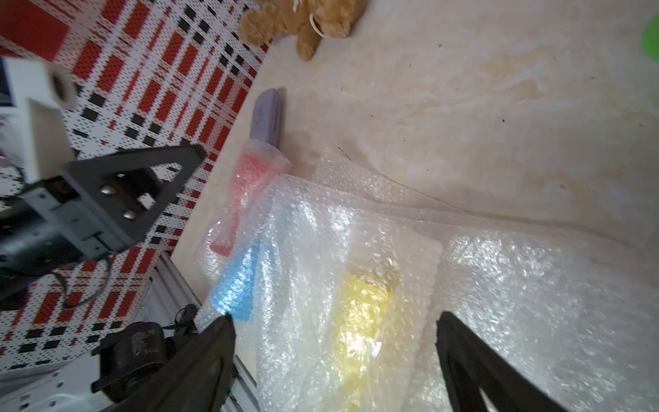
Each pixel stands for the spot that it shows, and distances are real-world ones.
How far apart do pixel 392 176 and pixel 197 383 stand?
0.312m

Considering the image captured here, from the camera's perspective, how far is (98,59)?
44.3 centimetres

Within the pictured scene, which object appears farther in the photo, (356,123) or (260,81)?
(260,81)

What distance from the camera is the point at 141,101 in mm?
507

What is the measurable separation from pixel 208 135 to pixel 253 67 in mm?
226

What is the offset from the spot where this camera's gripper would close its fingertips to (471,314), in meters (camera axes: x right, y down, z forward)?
(0.144, 0.057, 0.143)

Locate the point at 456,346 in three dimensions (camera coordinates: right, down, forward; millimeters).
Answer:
(44, 47, 81)

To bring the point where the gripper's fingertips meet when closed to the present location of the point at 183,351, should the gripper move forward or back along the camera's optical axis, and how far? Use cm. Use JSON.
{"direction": "back", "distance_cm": 2.1}

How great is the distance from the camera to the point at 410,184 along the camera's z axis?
0.323 metres

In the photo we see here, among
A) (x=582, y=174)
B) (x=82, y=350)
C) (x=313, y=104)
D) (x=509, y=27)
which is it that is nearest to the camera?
(x=582, y=174)

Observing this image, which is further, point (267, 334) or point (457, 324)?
point (267, 334)

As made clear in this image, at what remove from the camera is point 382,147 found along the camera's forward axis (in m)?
0.361

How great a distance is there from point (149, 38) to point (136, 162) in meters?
0.488

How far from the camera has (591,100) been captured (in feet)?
0.803

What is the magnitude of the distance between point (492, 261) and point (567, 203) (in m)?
0.091

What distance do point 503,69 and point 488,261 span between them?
0.764ft

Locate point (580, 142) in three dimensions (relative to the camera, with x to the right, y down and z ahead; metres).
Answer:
(0.260, -0.058, 0.240)

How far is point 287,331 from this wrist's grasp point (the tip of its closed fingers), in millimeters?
217

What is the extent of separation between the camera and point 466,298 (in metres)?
0.244

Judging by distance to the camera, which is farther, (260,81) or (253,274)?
(260,81)

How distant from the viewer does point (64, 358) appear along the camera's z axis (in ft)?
1.761

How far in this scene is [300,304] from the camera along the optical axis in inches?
11.23

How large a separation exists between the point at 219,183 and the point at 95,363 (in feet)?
1.190

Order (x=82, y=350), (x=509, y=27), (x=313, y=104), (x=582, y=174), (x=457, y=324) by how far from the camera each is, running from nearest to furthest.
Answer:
1. (x=457, y=324)
2. (x=582, y=174)
3. (x=509, y=27)
4. (x=313, y=104)
5. (x=82, y=350)

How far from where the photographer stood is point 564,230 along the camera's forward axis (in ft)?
0.745

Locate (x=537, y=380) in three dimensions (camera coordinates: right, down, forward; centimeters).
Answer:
(18.2, 14.7, 20.3)

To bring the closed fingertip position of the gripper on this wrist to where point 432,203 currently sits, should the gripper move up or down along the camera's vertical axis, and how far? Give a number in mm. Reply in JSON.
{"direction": "up", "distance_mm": 50}
